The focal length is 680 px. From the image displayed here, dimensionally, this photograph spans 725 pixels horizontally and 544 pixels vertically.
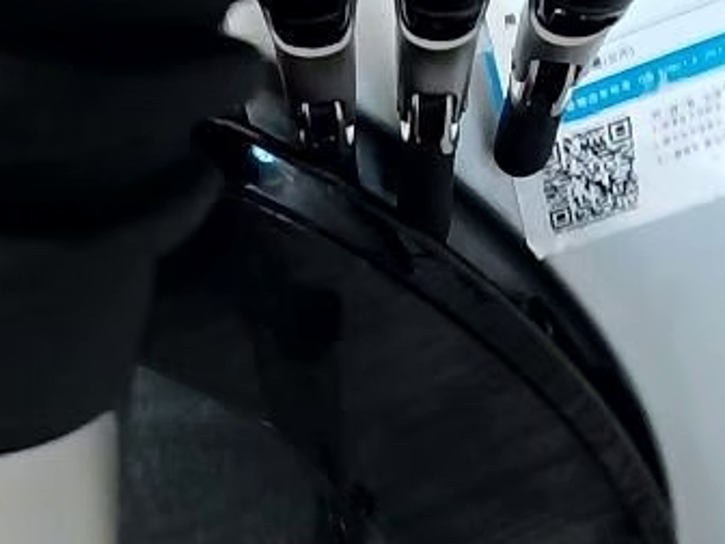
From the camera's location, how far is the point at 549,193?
15.9 centimetres

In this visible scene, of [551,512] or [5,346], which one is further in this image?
[551,512]

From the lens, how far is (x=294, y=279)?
15.3 cm

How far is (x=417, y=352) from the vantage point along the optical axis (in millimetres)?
160

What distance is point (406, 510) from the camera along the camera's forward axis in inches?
7.24

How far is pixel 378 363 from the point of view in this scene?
0.533 feet

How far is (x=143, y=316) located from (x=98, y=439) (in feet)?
0.05

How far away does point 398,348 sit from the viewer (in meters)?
0.16

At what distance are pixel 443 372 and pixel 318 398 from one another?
0.03 metres

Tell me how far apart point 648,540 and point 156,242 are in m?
0.17

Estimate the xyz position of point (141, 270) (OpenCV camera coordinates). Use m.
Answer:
(-0.020, 0.000, 0.062)

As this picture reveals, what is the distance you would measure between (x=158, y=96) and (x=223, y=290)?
10.3 centimetres

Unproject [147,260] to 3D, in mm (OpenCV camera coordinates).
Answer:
(-19, -1, 61)

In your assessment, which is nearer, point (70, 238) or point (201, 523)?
point (70, 238)

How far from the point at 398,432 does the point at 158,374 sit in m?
0.06

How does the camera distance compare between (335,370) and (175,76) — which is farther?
(335,370)

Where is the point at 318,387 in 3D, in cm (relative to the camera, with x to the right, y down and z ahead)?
(-1.1, 2.9, 16.8)

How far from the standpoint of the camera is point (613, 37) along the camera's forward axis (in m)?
0.15

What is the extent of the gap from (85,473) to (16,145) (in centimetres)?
3.6

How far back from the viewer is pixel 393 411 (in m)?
0.17

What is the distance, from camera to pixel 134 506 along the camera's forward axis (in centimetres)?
19.1
